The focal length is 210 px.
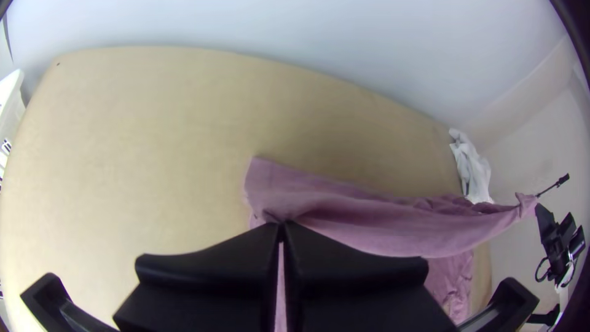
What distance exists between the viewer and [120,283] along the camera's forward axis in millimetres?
125

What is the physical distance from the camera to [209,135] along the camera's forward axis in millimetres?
217

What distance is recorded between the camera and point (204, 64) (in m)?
0.26

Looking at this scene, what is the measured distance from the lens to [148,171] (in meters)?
0.18

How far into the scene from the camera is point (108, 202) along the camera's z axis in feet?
0.48

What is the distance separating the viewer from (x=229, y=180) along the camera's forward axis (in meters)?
0.21

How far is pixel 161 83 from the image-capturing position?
0.22m

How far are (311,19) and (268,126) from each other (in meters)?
0.27

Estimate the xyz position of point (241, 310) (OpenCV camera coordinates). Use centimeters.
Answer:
(-0.8, 2.8, 3.5)

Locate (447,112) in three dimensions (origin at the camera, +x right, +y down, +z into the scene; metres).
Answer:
(0.718, -0.246, 0.678)

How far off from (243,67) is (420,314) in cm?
31.9

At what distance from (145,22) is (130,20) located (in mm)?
35

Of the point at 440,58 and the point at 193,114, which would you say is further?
the point at 440,58

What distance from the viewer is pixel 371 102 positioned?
38.3 centimetres

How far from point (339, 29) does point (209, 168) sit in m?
0.39

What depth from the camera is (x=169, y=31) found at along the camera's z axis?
1.016 feet

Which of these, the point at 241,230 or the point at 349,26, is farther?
the point at 349,26

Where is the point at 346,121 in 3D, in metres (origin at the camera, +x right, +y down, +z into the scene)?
(0.105, -0.077, 0.318)

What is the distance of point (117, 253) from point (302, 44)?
474mm

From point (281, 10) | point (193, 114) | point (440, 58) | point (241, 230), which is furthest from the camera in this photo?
point (440, 58)

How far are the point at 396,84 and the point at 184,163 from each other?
608mm

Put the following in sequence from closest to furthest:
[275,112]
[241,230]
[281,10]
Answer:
1. [241,230]
2. [275,112]
3. [281,10]

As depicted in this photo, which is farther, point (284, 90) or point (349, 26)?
point (349, 26)
